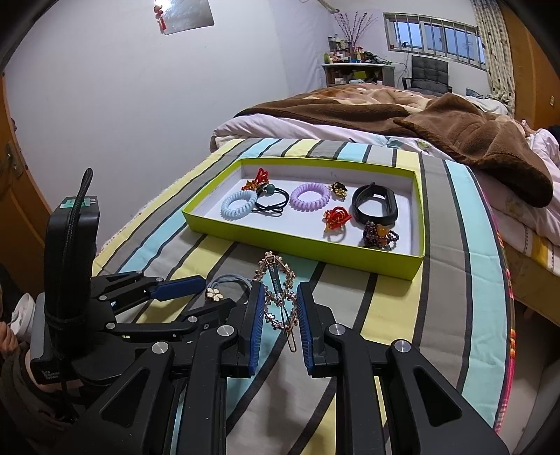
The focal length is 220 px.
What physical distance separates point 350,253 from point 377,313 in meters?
0.057

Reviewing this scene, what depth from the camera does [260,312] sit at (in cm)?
9.7

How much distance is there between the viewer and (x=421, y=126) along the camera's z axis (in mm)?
464

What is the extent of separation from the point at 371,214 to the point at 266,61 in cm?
184.5

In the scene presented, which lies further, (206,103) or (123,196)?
(206,103)

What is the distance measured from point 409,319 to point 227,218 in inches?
9.54

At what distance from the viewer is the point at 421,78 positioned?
57.16 inches

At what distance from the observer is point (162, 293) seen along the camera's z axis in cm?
17.2

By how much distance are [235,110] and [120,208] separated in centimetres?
107.0

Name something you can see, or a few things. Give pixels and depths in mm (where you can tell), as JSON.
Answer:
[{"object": "tray", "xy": [298, 241], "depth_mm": 198}, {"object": "gold flower-studded hair clip", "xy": [277, 273]}]

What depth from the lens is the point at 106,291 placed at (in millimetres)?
140

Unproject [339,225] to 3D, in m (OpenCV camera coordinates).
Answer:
(0.065, -0.011, 0.222)

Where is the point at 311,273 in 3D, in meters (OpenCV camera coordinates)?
(0.031, 0.036, 0.201)

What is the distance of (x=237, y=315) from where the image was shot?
9.2 centimetres

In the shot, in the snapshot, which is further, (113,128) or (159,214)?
(113,128)

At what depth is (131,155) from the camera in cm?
100.2

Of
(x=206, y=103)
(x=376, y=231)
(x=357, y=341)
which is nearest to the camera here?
(x=357, y=341)

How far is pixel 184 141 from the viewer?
123.1 centimetres
